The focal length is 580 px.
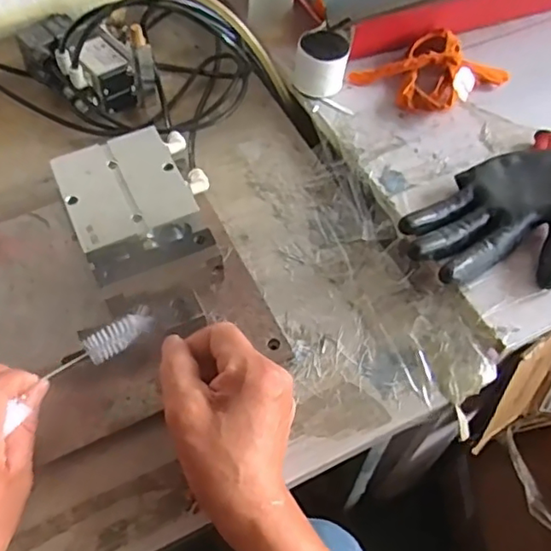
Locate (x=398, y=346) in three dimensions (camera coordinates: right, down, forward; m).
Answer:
(0.095, 0.055, 0.447)

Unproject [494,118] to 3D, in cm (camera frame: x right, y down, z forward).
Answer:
(21.6, -15.4, 57.1)

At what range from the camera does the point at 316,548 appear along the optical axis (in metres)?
0.342

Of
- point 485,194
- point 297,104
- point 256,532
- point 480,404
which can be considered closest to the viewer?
point 256,532

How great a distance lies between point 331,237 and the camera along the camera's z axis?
51.0 centimetres

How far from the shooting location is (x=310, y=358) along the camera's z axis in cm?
44.8

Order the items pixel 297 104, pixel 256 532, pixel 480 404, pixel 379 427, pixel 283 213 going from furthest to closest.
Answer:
pixel 480 404 > pixel 297 104 > pixel 283 213 > pixel 379 427 > pixel 256 532

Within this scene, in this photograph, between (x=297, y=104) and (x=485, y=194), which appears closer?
(x=485, y=194)

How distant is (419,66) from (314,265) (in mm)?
249

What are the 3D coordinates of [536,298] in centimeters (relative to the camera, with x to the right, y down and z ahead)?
(20.4, 1.8, 45.3)

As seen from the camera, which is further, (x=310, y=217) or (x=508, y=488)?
(x=508, y=488)

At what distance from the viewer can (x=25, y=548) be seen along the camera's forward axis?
378 mm

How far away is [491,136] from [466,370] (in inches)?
9.69

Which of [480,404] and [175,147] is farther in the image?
[480,404]

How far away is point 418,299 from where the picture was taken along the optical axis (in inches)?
18.29

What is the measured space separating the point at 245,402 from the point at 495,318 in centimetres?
21.7

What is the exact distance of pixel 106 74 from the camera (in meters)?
0.550

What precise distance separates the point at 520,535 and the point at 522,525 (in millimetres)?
13

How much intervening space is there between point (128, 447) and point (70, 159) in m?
0.249

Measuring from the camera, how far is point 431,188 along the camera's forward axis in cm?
51.8

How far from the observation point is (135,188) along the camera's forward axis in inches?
18.96

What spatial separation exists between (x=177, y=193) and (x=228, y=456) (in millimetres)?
227

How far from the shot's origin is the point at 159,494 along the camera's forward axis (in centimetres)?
39.1
